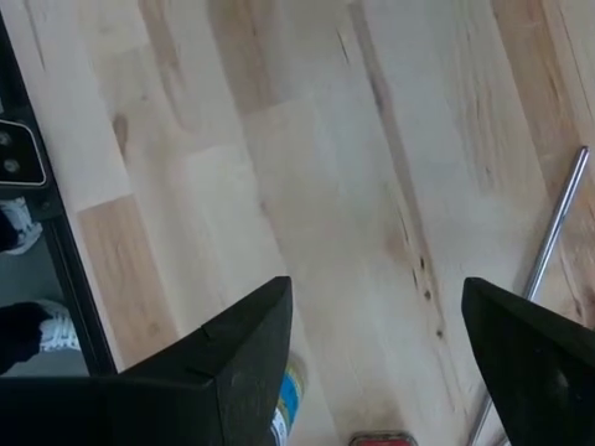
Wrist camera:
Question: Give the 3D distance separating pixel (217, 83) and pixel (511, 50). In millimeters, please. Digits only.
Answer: 193

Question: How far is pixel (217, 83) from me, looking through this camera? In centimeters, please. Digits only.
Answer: 27.9

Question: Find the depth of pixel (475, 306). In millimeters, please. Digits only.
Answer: 93

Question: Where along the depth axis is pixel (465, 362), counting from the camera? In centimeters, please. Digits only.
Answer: 25.4

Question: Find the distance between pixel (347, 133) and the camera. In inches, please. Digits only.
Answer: 10.4

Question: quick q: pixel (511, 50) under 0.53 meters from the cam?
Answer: yes

